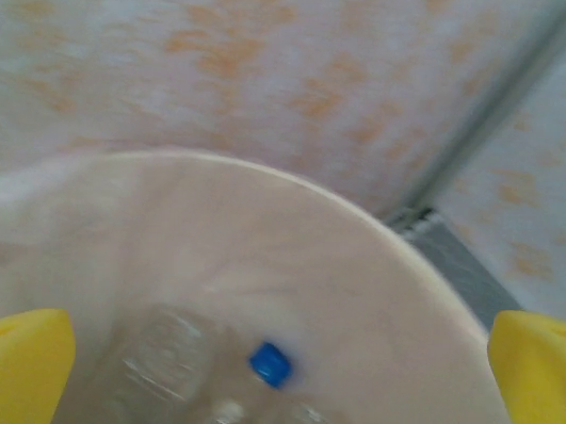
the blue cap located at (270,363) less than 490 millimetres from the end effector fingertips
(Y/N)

Y

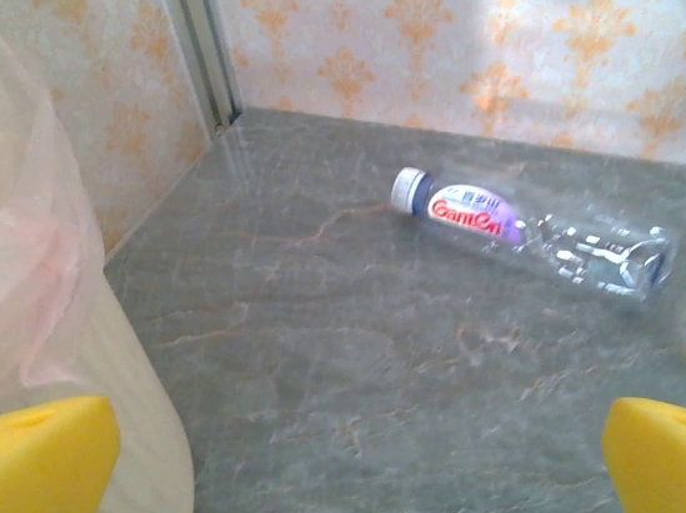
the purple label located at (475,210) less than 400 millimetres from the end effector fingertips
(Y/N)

Y

